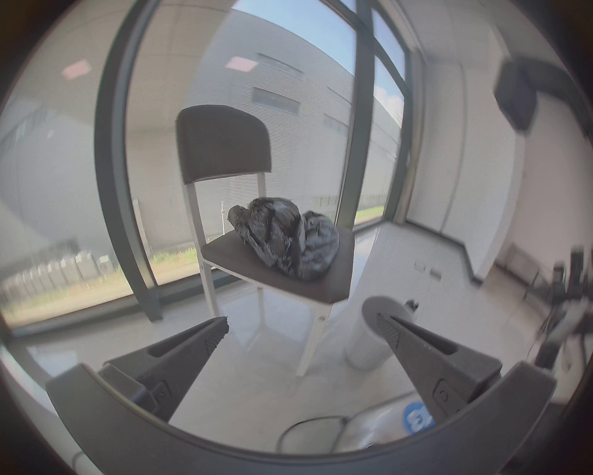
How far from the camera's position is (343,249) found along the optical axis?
1.383 feet

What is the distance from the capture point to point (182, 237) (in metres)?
0.675

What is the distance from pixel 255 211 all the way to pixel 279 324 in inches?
20.71

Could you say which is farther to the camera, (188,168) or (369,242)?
(369,242)

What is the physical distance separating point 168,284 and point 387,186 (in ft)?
8.834

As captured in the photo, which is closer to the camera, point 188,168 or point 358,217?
point 188,168

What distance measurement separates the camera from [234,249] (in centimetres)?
38.1

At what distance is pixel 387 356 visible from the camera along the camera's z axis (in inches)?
17.23

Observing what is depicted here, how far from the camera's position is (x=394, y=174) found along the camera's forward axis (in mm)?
2137

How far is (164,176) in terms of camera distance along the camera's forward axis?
1.699ft

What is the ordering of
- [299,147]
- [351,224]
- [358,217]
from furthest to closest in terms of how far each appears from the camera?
1. [358,217]
2. [351,224]
3. [299,147]

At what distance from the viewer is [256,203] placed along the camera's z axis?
0.399 meters

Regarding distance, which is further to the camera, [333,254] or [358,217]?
[358,217]

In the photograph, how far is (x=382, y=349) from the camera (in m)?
0.406

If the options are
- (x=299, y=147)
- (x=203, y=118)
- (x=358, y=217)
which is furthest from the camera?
(x=358, y=217)

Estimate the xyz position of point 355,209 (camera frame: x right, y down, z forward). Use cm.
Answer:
(51.4, -25.3, 133.4)

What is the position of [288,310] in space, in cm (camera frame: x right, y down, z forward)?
(-4.3, 34.8, 73.3)

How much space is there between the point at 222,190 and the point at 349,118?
116.3 centimetres

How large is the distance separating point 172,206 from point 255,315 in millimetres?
621

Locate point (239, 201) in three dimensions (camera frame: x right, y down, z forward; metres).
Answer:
(-0.306, -0.197, 0.817)

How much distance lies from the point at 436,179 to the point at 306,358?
2.890 meters

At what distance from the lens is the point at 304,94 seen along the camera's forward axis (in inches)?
30.21

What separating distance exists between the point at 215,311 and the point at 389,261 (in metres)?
1.330
